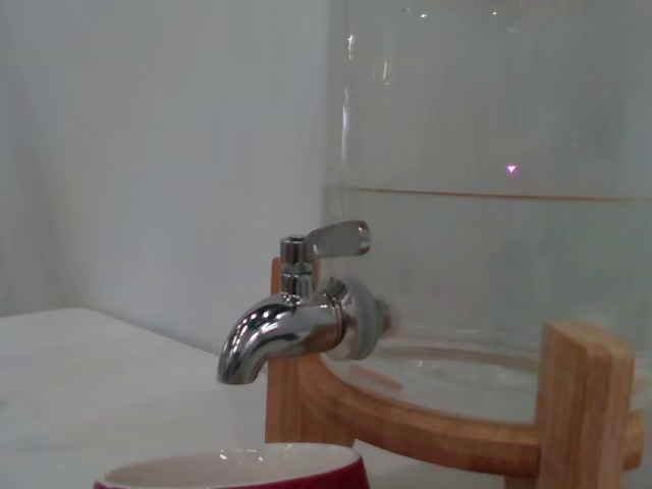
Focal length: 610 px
- Estimate the true distance between point (39, 389) and point (63, 411).
- approx. 5.3 cm
- closest to cam between point (61, 282) and point (306, 25)?
- point (306, 25)
- Find the depth of point (263, 189).
- approx. 53.6 cm
- Tell me if point (601, 366) is farther away than point (39, 389). (yes/no)
- no
- How far is point (63, 411) from where the picture was taken?
- approx. 45.9 cm
- Report the depth value at point (387, 345).
- approx. 24.5 cm
- I'm wondering how far point (601, 366) is from point (306, 25).
- approx. 38.2 cm
